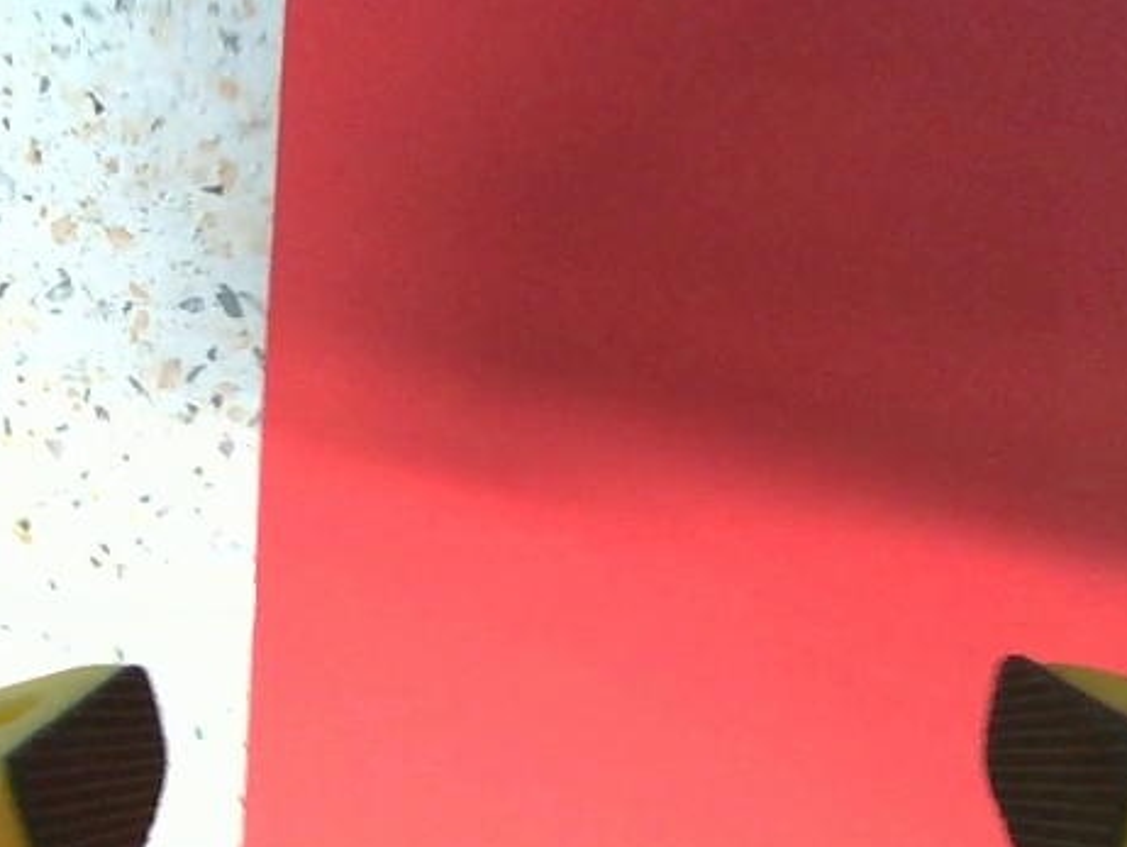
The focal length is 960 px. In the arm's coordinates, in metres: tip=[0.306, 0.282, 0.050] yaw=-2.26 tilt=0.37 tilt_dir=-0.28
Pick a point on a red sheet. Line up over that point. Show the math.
Red sheet: pixel (794, 325)
Going straight down, the gripper lands at: (620, 570)
Gap right in the image ~ 0.023 m
Gap up in the image ~ 0.035 m
Image right, in the arm's axes = (cos(yaw), sin(yaw)) = (cos(-2.26), sin(-2.26)) = (-0.636, -0.772)
Image up, in the arm's axes = (-sin(yaw), cos(yaw)) = (0.772, -0.636)
Move = gap right * image right + gap up * image up = 0.023 * (-0.636, -0.772) + 0.035 * (0.772, -0.636) = (0.012, -0.040) m
New position = tip + move = (0.306, 0.282) + (0.012, -0.040) = (0.318, 0.242) m
Distance to move = sqrt(0.012**2 + (-0.040)**2) = 0.042 m
Lined up before moving (within 0.02 m)? 0.042 >= 0.02, so no
